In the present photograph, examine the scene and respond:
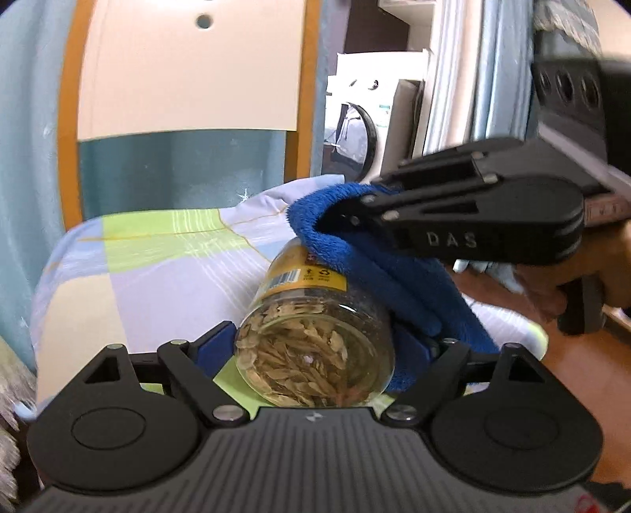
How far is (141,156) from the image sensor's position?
14.23 inches

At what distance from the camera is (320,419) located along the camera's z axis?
61 millimetres

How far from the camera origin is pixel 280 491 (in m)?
0.040

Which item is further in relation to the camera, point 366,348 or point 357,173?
point 357,173

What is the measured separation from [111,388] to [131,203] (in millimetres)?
404

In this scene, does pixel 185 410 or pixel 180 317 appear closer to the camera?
pixel 185 410

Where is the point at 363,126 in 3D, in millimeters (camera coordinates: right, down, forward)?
(234, -665, 1353)

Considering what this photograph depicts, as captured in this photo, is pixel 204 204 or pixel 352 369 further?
pixel 204 204

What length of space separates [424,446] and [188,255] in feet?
0.967

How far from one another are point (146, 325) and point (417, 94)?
58.59 inches

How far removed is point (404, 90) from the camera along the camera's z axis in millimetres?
1201

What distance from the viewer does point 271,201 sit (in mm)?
475

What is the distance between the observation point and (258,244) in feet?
1.127

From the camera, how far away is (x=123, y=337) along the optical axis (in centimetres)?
17.7

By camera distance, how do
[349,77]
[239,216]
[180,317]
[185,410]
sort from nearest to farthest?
[185,410] < [180,317] < [239,216] < [349,77]

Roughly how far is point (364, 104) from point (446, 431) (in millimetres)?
1554

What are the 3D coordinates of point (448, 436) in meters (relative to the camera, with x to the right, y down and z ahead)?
(0.028, 0.038, 0.051)

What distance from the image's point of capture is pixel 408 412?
0.203 ft

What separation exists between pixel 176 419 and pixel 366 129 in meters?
1.486

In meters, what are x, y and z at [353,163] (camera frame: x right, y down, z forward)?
(0.191, -0.493, 1.458)

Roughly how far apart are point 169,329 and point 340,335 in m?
0.145

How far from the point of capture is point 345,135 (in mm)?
1431

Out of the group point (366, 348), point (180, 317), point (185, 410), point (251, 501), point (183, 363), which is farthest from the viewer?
point (180, 317)
